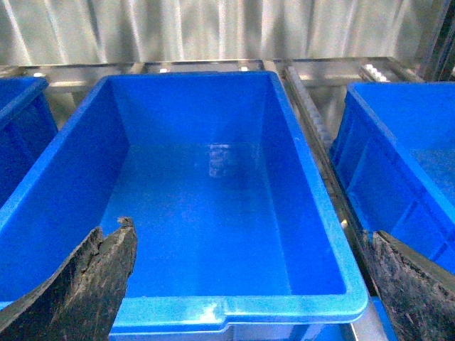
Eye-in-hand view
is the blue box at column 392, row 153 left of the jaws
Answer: No.
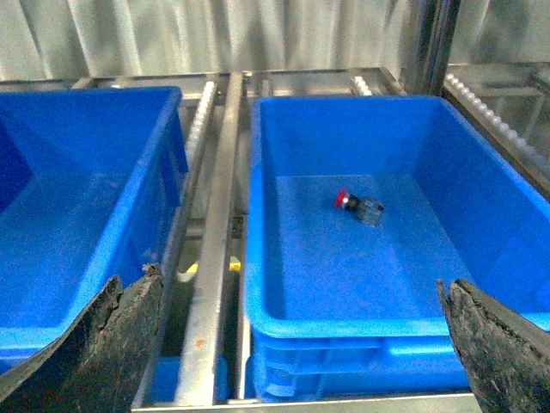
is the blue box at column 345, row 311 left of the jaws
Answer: No.
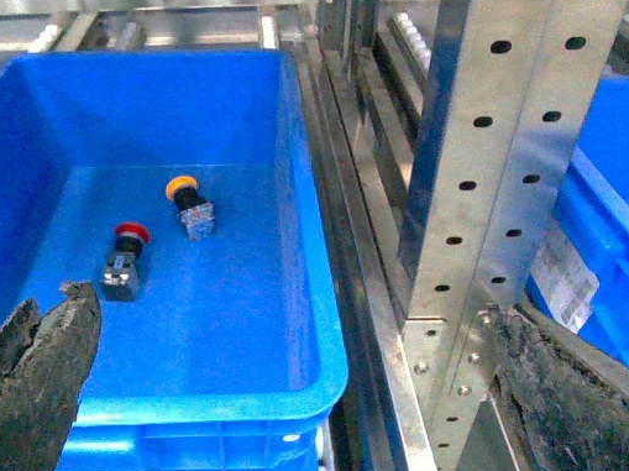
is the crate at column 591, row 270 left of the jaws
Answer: No.
